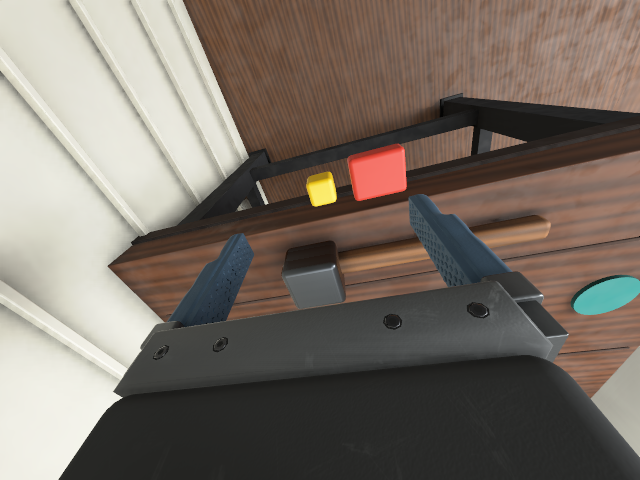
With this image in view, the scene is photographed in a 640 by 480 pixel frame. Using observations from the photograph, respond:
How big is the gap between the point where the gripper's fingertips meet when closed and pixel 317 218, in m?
0.163

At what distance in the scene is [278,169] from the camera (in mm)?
795

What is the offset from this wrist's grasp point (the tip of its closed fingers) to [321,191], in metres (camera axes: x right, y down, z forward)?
(-0.001, -0.045, 0.096)

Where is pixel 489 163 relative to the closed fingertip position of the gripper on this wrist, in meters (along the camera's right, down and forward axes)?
(0.234, -0.099, 0.163)

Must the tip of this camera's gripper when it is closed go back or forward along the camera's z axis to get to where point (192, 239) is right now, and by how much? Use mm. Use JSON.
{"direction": "forward", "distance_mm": 213}

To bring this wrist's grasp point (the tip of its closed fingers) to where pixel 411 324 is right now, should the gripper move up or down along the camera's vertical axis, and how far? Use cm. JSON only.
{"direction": "down", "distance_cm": 3.0}

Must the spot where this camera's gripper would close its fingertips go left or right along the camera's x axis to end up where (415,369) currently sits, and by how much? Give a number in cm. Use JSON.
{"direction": "right", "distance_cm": 1.8}

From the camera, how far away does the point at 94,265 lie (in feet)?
1.159

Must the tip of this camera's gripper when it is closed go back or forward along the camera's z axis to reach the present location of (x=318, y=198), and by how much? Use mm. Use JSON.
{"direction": "forward", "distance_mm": 101}

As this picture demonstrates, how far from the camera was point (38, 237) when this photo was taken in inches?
11.71

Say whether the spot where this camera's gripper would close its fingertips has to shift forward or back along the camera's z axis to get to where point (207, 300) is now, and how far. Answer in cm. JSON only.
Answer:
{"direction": "back", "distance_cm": 4.4}

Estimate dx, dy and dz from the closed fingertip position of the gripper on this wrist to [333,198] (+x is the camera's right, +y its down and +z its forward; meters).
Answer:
(0.012, -0.038, 0.101)

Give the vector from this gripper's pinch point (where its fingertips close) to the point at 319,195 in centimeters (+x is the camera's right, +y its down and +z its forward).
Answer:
(-0.4, -4.1, 9.9)

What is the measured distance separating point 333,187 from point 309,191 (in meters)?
0.027

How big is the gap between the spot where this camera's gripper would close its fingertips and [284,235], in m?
0.180

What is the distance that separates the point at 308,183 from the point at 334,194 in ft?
0.103

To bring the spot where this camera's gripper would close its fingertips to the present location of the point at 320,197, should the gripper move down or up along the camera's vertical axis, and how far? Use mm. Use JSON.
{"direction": "up", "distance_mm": 39}

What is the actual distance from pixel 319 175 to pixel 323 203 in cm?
3.2

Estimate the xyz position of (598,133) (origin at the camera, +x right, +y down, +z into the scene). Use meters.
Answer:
(0.365, -0.139, 0.297)

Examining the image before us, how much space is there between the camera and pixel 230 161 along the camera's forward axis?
849 mm
